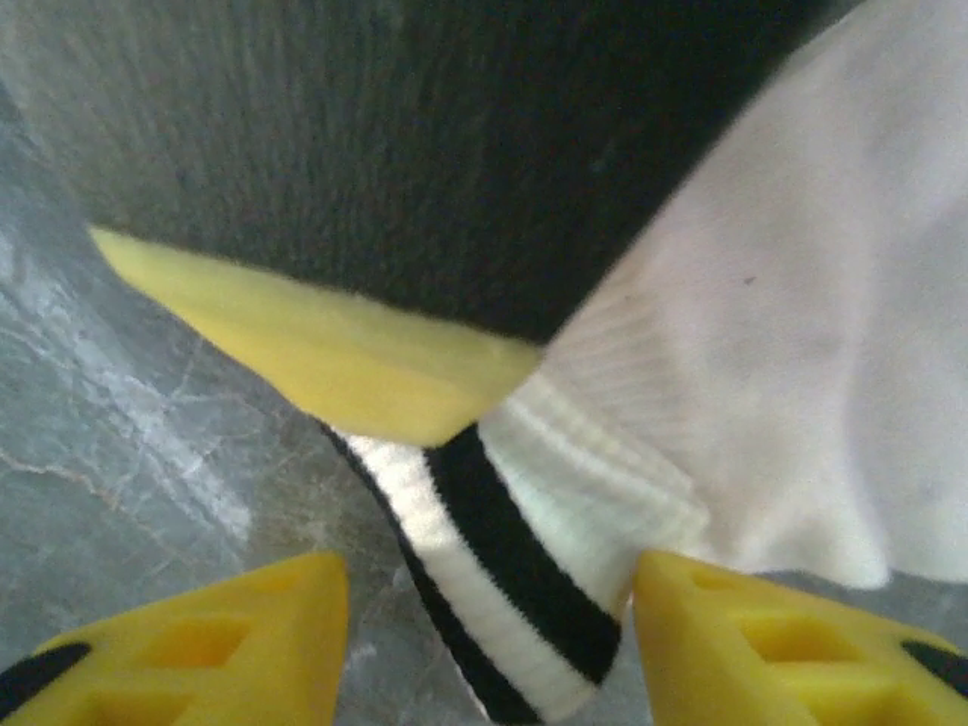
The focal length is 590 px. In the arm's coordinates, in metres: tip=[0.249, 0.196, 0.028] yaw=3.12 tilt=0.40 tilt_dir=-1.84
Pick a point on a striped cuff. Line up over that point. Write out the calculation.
Striped cuff: pixel (522, 581)
Going straight down, the gripper lands at: (492, 580)
Offset right in the image: about 0.003 m
Offset up in the image: about 0.005 m
Image right, in the arm's axes = (cos(yaw), sin(yaw)) = (cos(3.12), sin(3.12)) = (-1.000, 0.022)
Image up, in the arm's axes = (-sin(yaw), cos(yaw)) = (-0.022, -1.000)
Move = offset right * image right + offset up * image up = 0.003 * (-1.000, 0.022) + 0.005 * (-0.022, -1.000) = (-0.003, -0.005) m
Goal = tip + move = (0.249, 0.196) + (-0.003, -0.005) = (0.246, 0.191) m
Length of the move = sqrt((-0.003)^2 + (-0.005)^2) = 0.006 m
Lined up before the move (within 0.02 m)? 0.006 < 0.02, so yes
